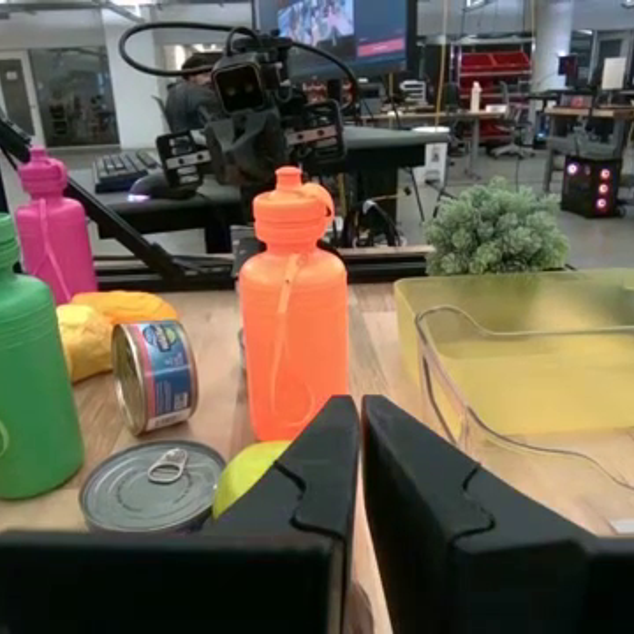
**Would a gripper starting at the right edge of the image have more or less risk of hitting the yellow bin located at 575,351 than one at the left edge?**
More

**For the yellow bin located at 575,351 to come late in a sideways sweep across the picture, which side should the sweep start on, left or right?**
Left

